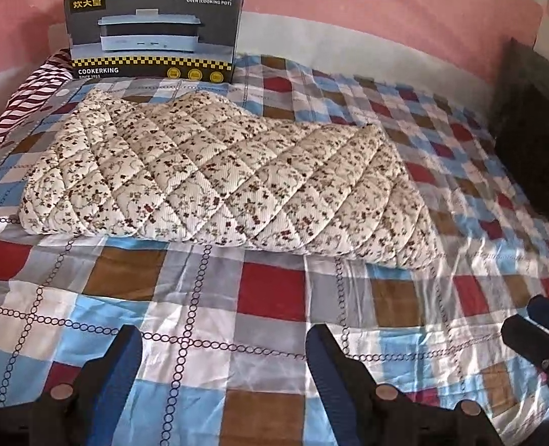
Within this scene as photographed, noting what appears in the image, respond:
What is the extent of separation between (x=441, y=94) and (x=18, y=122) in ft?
4.164

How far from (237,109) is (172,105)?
3.77 inches

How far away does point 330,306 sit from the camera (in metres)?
0.325

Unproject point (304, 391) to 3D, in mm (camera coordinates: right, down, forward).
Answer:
(32, 149, 249)

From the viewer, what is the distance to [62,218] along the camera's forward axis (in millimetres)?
275

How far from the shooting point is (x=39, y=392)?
0.581 ft

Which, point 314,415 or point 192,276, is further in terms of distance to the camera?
point 192,276

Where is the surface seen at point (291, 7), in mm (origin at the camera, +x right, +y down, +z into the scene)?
(78, -627, 750)

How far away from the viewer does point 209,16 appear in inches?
22.71

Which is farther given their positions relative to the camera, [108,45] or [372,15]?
[372,15]

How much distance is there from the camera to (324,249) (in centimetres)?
32.7

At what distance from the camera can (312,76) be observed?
82.2 cm

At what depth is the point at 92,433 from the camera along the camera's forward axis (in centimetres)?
5.3

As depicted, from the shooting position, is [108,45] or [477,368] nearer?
[477,368]

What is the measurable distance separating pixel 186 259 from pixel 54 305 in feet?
0.498

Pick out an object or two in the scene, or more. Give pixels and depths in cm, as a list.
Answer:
- bed [207, 356]: 25.3 cm

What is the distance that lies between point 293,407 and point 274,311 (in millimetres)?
100

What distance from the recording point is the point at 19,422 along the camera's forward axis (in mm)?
47
